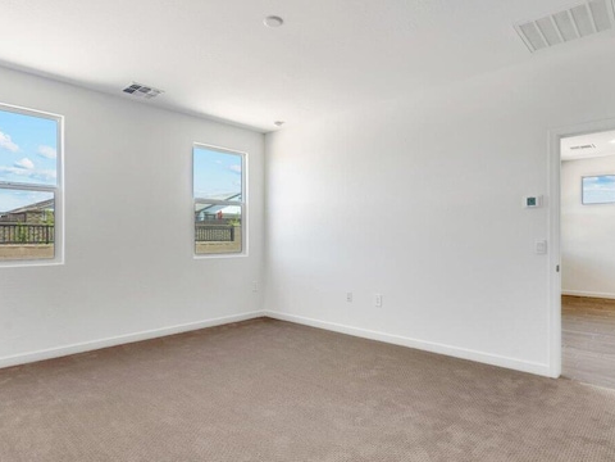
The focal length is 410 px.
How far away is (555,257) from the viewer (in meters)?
3.39

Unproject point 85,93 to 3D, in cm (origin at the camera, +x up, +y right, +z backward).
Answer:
(137, -222, -405)

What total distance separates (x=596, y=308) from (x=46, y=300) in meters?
7.36

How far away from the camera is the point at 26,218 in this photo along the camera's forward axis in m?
3.78

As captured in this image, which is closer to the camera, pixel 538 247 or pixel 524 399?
pixel 524 399

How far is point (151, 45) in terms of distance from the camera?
3145 millimetres

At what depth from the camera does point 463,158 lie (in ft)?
13.0

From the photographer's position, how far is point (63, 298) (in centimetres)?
390

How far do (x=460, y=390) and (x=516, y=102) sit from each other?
97.5 inches

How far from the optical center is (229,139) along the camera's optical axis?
5.40 metres

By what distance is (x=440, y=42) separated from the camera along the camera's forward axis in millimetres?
3127

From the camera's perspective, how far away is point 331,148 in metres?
5.06

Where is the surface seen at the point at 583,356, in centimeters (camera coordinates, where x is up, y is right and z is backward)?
(-119, 264, -393)

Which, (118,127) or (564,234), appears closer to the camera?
(118,127)

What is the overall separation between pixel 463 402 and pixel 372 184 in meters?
2.52

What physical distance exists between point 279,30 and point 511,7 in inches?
60.4

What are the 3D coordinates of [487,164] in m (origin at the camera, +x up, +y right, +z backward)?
(0.61, 1.66, -3.79)

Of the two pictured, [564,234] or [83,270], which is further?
[564,234]

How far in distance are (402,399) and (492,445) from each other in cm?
72

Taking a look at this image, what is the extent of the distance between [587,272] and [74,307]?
8.22 m

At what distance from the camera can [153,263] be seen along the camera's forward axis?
4.59 m

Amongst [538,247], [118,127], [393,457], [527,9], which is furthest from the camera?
[118,127]

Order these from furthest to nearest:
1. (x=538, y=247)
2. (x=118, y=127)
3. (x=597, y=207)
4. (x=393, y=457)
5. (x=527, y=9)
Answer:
1. (x=597, y=207)
2. (x=118, y=127)
3. (x=538, y=247)
4. (x=527, y=9)
5. (x=393, y=457)
